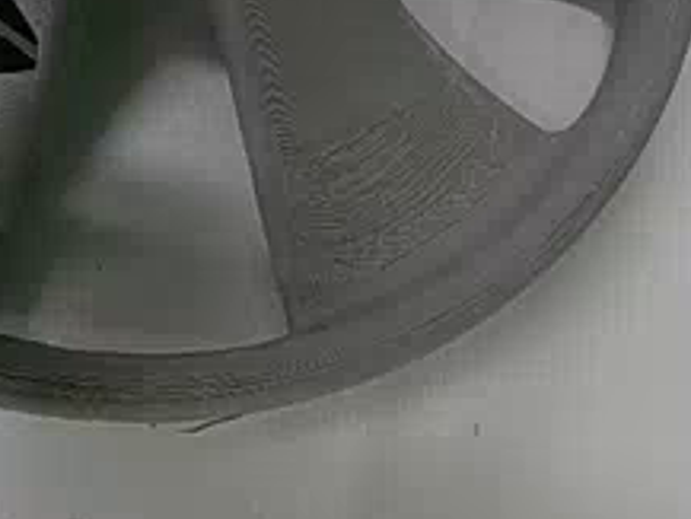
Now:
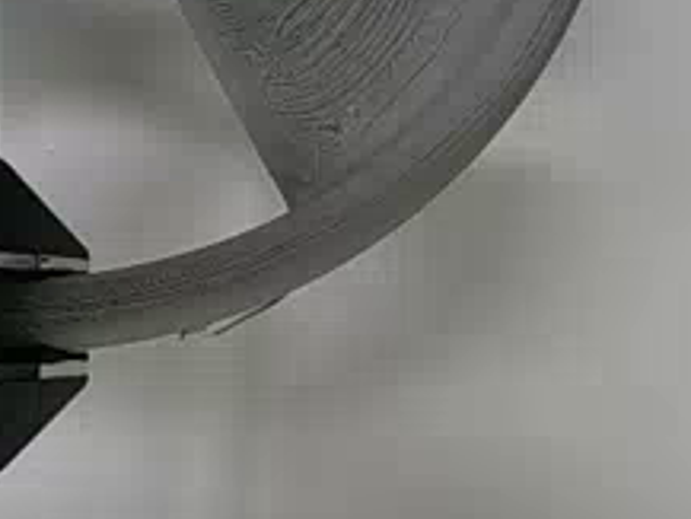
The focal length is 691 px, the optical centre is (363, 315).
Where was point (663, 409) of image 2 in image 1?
out of view
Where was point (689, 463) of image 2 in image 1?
out of view
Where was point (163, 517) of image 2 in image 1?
out of view
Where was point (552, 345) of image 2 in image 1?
out of view
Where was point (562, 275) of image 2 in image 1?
out of view
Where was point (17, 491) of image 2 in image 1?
out of view
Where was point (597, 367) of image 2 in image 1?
out of view
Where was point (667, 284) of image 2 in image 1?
out of view
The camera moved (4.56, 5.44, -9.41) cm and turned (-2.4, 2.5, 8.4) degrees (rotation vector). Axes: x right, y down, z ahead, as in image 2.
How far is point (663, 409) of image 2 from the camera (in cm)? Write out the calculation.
Same point in image 1: out of view, so can't triangulate
Estimated depth: about 33.9 cm
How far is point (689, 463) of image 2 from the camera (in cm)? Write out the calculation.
Same point in image 1: out of view, so can't triangulate
Estimated depth: about 34.1 cm
